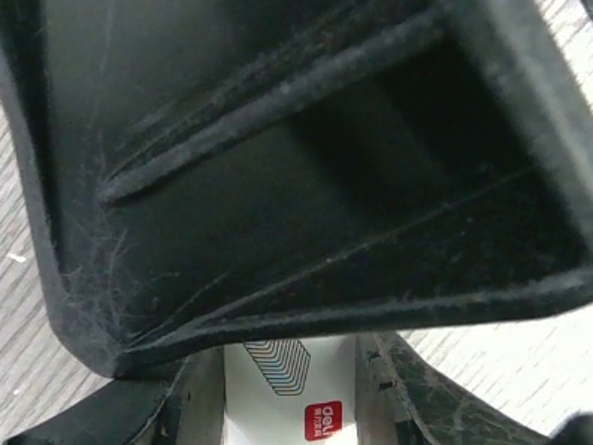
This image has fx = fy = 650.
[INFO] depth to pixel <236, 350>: 0.135 metres.
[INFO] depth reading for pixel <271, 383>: 0.135 metres.
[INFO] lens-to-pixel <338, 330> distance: 0.066 metres.
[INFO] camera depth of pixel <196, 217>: 0.072 metres.
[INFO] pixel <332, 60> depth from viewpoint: 0.050 metres.
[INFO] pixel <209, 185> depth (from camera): 0.068 metres.
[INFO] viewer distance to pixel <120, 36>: 0.062 metres.
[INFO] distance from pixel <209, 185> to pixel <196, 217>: 0.005 metres.
